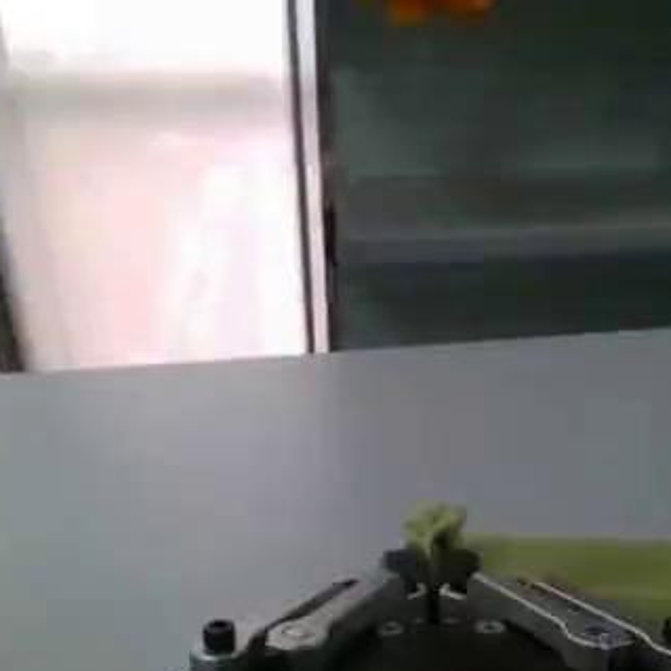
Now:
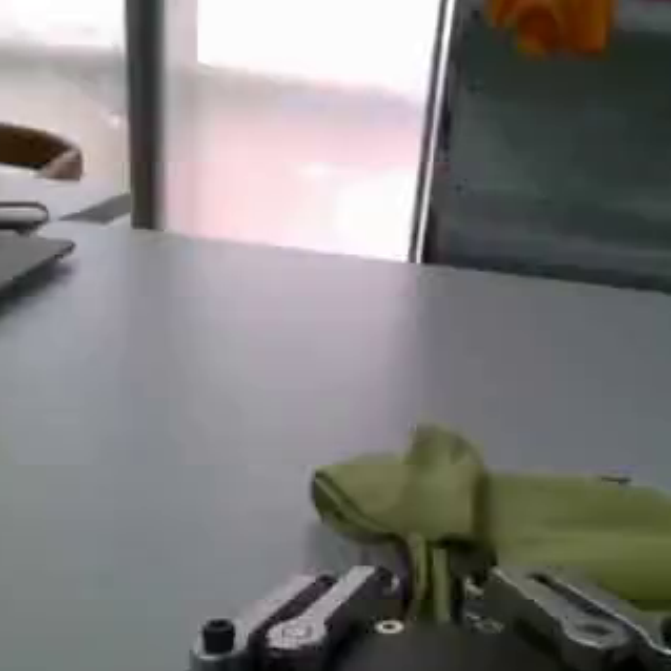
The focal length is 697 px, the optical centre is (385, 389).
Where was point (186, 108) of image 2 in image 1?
[10, 132]
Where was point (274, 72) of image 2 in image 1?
[105, 74]
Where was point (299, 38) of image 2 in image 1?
[126, 31]
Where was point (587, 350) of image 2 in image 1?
[618, 488]
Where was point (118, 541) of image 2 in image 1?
out of view
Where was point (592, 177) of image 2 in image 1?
[484, 144]
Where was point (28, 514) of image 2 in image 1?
out of view
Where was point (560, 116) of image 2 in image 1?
[440, 83]
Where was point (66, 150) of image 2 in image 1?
out of view
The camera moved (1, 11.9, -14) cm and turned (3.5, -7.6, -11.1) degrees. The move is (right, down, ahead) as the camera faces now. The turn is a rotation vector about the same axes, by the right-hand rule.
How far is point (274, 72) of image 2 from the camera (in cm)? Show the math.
Match in image 1: (105, 74)
Lens distortion: small
Corrected for the turn = (105, 74) rotated by (-3.5, 7.6, 11.1) degrees = (269, 98)
Parallax in y = 98 - 72 = 26 px
Pixels from centre = 98 - 389 = -291 px
Depth = (focal length * move down - pixels from centre * move ahead) / parallax = (697 * 11.9 - (-291) * (-14)) / 26 = (8294.3 - 4074) / 26 = 4220.3 / 26 = 162.3 cm
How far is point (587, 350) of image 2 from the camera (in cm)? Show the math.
Match in image 1: (618, 488)
Lens distortion: small
Corrected for the turn = (618, 488) rotated by (-3.5, 7.6, 11.1) degrees = (700, 594)
Parallax in y = 594 - 350 = 244 px
Pixels from centre = 594 - 389 = 205 px
Depth = (focal length * move down - pixels from centre * move ahead) / parallax = (697 * 11.9 - 205 * (-14)) / 244 = (8294.3 - (-2870)) / 244 = 11164.3 / 244 = 45.8 cm
